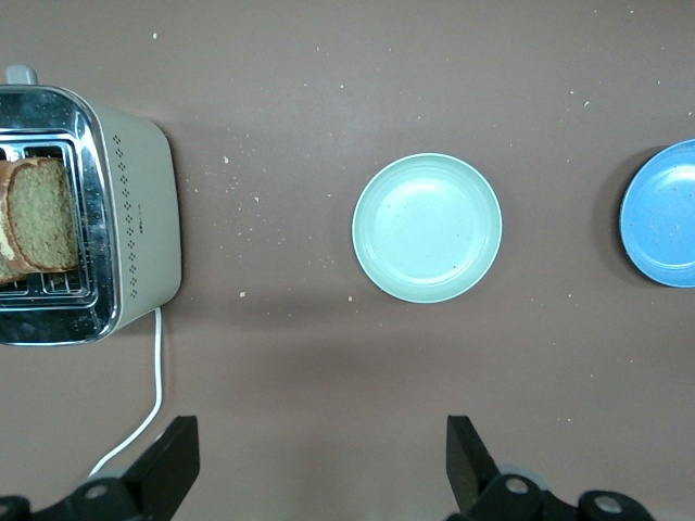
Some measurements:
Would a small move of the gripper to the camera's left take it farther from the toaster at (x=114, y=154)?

no

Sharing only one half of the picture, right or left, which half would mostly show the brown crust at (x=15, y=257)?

left

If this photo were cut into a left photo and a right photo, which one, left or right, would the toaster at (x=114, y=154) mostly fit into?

left

